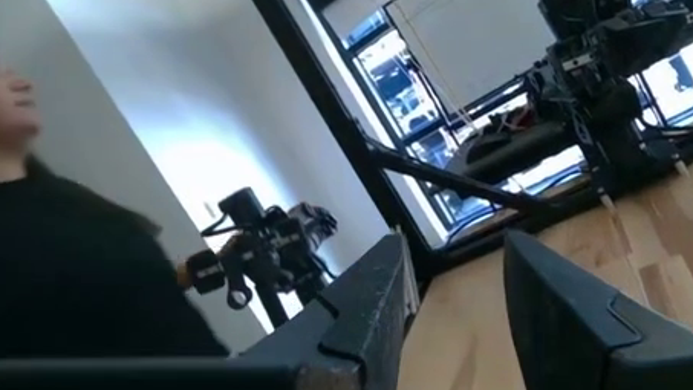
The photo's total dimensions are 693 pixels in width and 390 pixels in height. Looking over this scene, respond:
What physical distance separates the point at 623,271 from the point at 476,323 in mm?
183

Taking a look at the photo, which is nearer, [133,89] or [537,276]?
[537,276]

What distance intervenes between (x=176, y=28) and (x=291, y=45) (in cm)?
299.8

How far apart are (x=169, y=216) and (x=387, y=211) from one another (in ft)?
7.946

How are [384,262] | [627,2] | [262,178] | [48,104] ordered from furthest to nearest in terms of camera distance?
[262,178]
[48,104]
[627,2]
[384,262]

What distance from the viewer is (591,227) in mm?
646

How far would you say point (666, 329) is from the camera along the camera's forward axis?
6.1 centimetres

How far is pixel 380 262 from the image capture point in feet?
0.287

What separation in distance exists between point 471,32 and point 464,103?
46.5cm

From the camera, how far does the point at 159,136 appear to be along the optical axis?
119.34 inches

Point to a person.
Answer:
[0,199]

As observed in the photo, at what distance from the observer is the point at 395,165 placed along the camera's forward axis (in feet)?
2.613

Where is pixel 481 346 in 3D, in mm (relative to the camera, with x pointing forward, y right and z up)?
(546, 150, -168)

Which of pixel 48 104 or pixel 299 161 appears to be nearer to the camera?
pixel 48 104

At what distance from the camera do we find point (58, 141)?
305.3cm

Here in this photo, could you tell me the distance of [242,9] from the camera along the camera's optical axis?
351.6 cm

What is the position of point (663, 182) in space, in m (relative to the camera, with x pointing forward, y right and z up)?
(0.631, 0.434, 0.016)

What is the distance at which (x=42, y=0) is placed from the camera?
9.355ft
